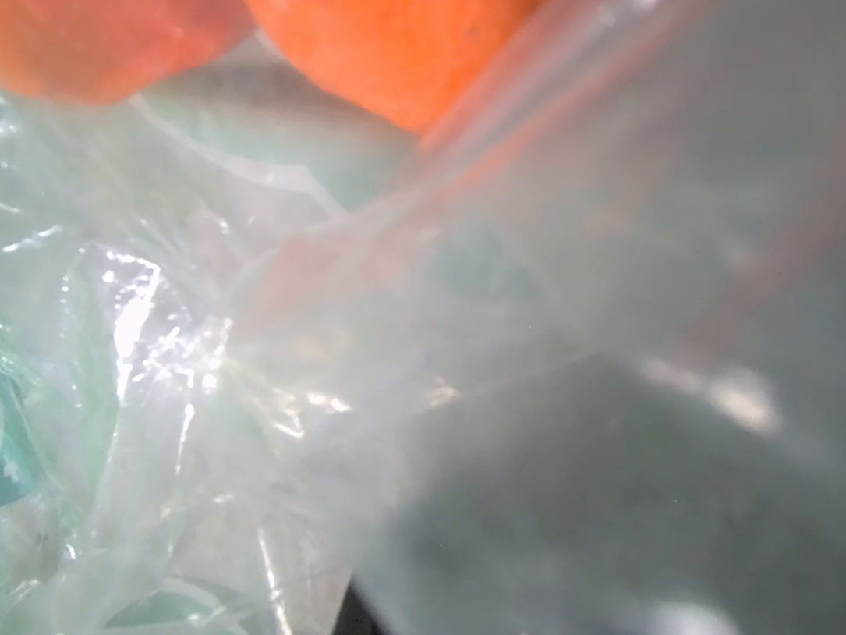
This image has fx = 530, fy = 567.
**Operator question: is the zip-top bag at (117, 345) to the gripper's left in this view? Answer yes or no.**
yes

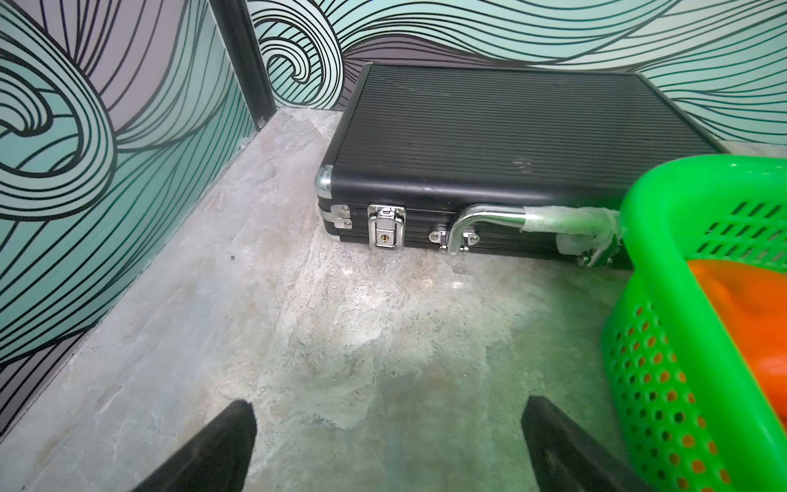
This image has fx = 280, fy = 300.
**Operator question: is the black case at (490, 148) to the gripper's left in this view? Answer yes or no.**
no

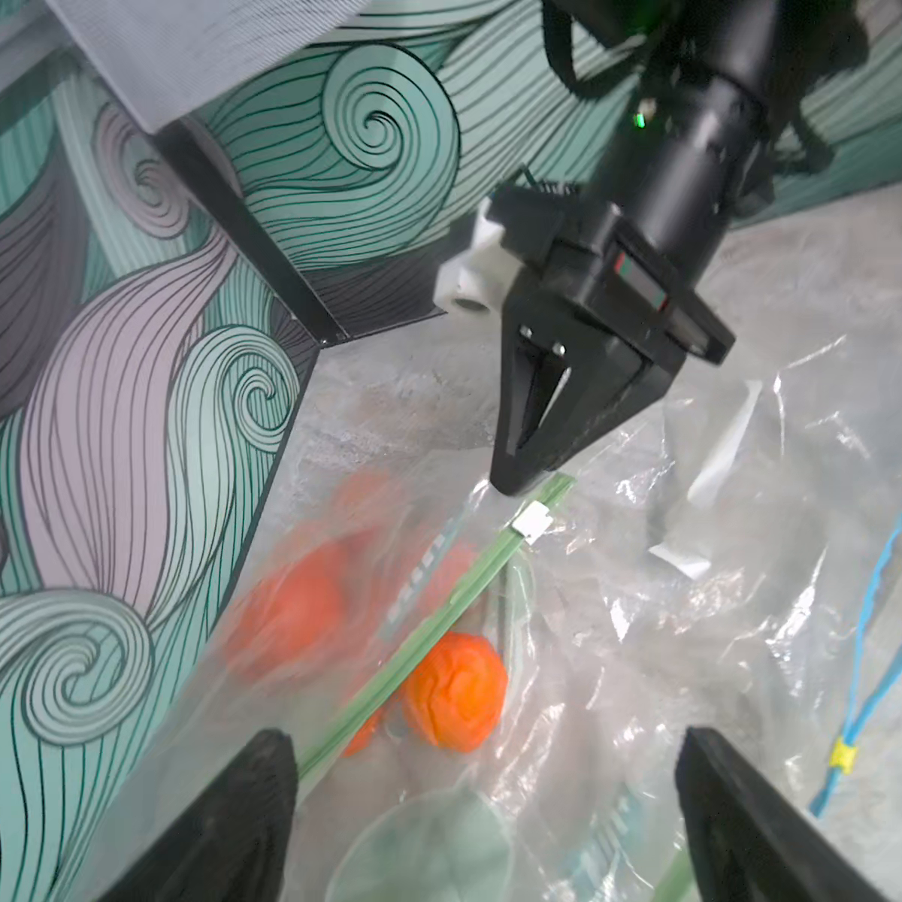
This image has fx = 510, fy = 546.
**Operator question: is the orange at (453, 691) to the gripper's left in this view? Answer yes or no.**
yes

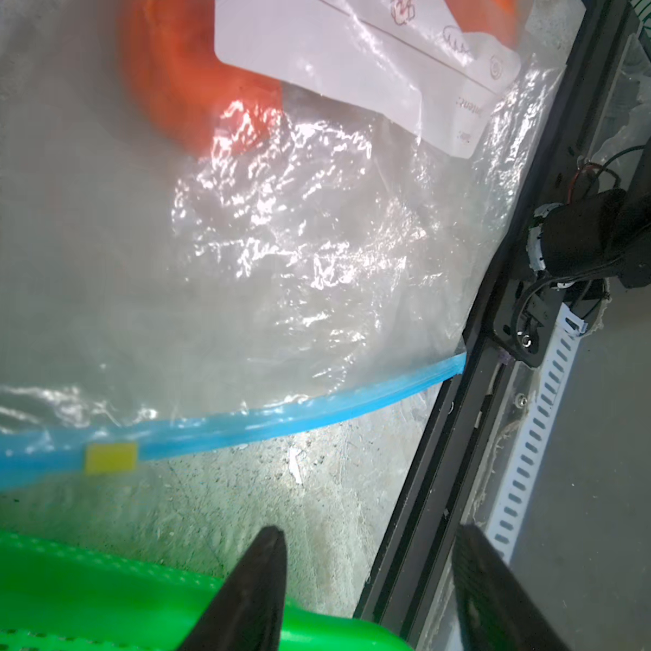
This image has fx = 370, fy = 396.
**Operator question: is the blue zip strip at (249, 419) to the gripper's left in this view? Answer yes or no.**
yes

